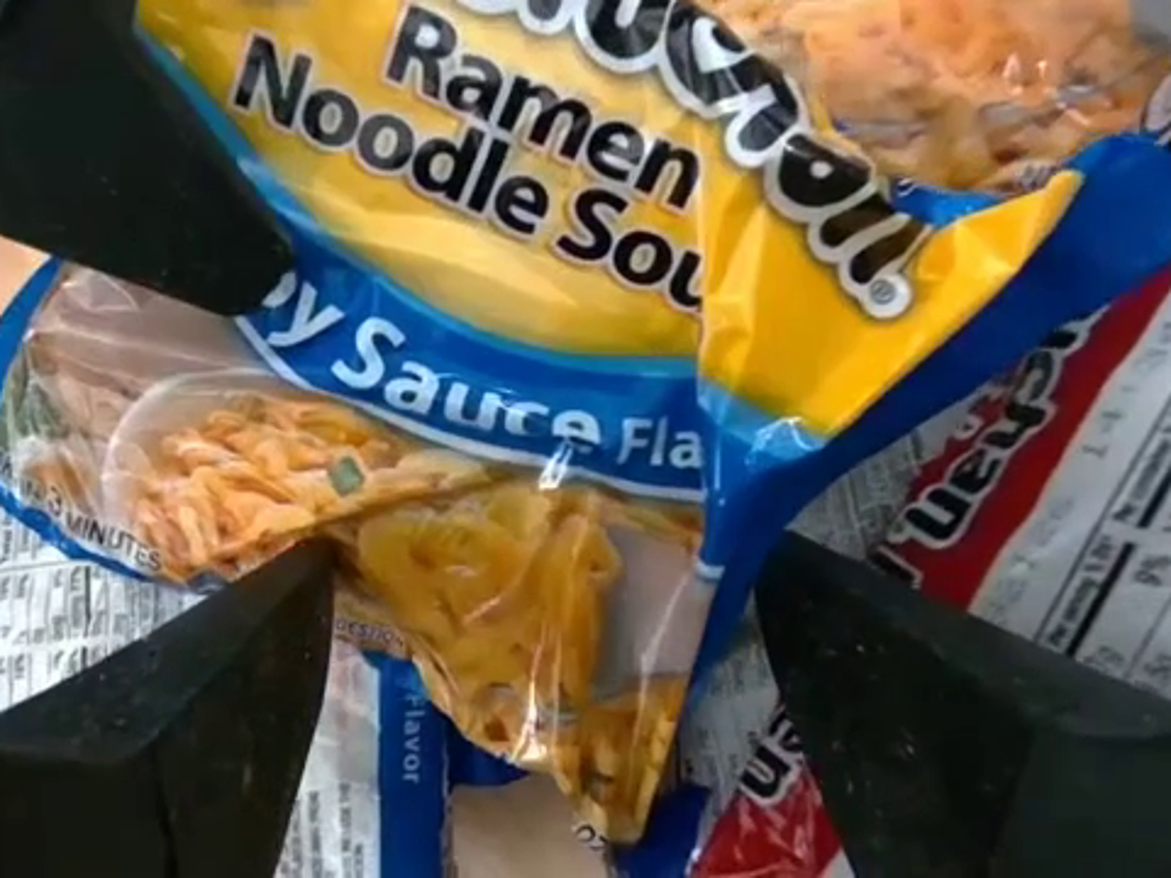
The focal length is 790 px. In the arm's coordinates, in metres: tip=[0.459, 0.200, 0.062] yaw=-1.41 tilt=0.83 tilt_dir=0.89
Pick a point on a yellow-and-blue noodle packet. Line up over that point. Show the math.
Yellow-and-blue noodle packet: pixel (613, 293)
Spot straight below the gripper: (548, 574)
Error right in the picture ~ 0.019 m
Error up in the picture ~ 0.030 m
Picture right, in the arm's axes = (cos(yaw), sin(yaw)) = (cos(-1.41), sin(-1.41)) = (0.160, -0.987)
Picture up, in the arm's axes = (-sin(yaw), cos(yaw)) = (0.987, 0.160)
Move = error right * picture right + error up * picture up = 0.019 * (0.160, -0.987) + 0.030 * (0.987, 0.160) = (0.033, -0.014) m
New position = tip + move = (0.459, 0.200) + (0.033, -0.014) = (0.492, 0.186) m
Distance to move = sqrt(0.033**2 + (-0.014)**2) = 0.036 m
Already lined up (within 0.02 m)? 0.036 >= 0.02, so no
